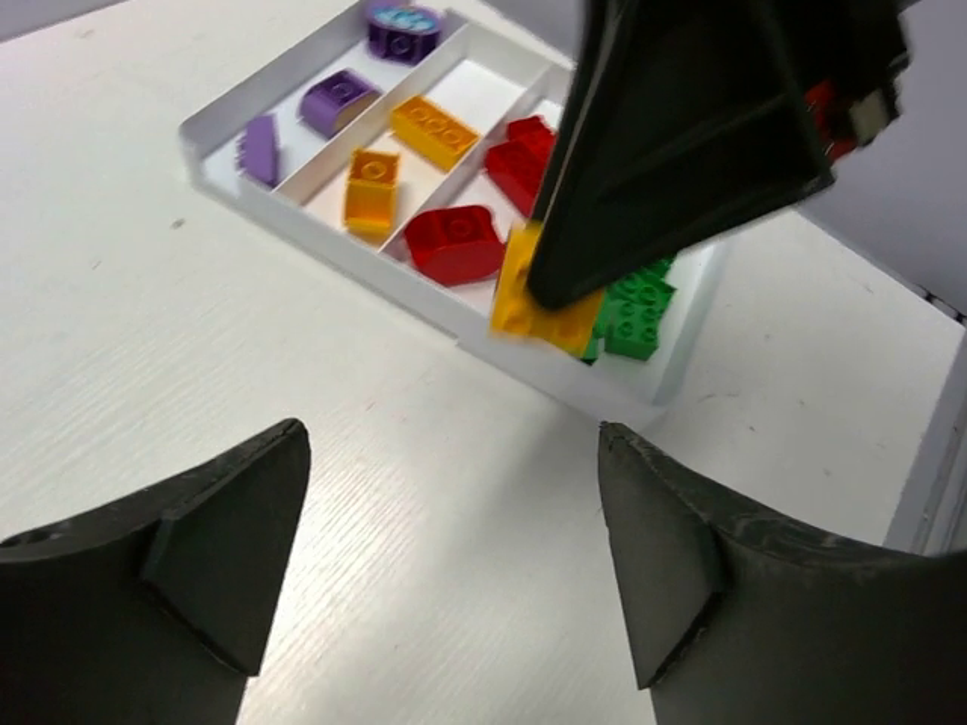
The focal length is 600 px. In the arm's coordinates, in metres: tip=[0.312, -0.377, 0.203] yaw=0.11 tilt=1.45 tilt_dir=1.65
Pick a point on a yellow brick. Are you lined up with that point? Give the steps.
Yellow brick: at (434, 135)
Going straight down, the gripper lands at: (388, 589)
Gap right in the image ≈ 0.006 m
Gap up in the image ≈ 0.321 m
Image right, in the arm's axes = (cos(yaw), sin(yaw)) = (cos(0.11), sin(0.11)) = (0.994, 0.110)
Image up, in the arm's axes = (-sin(yaw), cos(yaw)) = (-0.110, 0.994)
Move = gap right × image right + gap up × image up = 0.006 × (0.994, 0.110) + 0.321 × (-0.110, 0.994) = (-0.029, 0.320) m
Target = tip + move = (0.312, -0.377) + (-0.029, 0.320) = (0.283, -0.057) m
Distance to move = √((-0.029)² + 0.320²) = 0.321 m
Lined up (within 0.02 m)? 0.321 ≥ 0.02, so no
